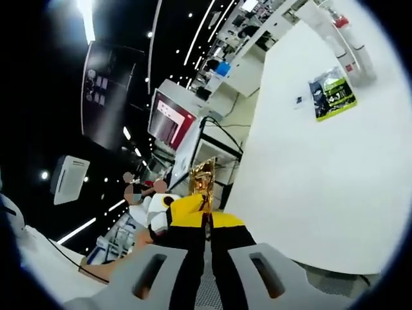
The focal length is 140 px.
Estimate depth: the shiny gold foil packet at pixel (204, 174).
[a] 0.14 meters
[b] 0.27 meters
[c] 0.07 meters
a
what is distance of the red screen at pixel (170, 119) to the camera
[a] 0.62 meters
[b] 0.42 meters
a
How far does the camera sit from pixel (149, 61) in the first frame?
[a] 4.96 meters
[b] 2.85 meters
b
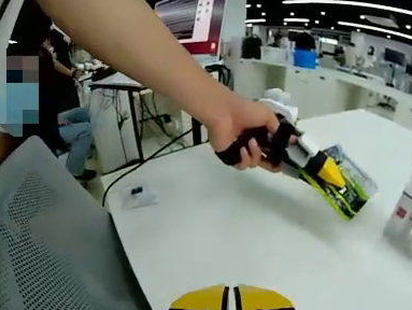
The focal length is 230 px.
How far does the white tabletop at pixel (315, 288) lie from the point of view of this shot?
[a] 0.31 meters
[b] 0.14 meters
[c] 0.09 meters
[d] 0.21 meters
d
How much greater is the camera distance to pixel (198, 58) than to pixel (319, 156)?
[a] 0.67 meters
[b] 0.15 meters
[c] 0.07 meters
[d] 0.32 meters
d
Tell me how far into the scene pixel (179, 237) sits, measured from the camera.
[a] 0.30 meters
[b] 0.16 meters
a
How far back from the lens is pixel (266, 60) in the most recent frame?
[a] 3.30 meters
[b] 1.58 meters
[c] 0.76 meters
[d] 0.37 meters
a
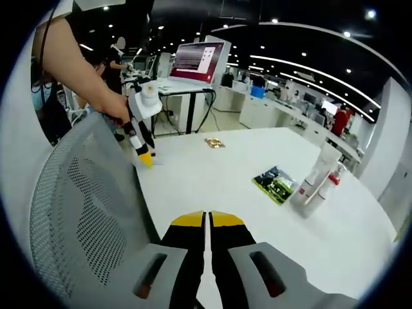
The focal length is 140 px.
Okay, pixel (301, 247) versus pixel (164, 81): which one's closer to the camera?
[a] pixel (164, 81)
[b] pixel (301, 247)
b
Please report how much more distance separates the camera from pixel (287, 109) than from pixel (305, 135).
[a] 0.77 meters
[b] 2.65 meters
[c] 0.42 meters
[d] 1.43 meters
a
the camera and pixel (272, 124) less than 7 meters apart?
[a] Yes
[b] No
a
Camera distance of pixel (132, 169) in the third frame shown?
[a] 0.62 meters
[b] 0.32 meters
b
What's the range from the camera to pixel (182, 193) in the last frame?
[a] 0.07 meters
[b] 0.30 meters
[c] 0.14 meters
b
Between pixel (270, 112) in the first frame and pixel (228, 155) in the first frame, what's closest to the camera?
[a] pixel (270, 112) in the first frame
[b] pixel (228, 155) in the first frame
a
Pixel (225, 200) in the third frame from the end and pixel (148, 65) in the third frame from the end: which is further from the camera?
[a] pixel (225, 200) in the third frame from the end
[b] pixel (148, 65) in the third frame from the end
b
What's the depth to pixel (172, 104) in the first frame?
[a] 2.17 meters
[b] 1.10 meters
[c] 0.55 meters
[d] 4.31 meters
c
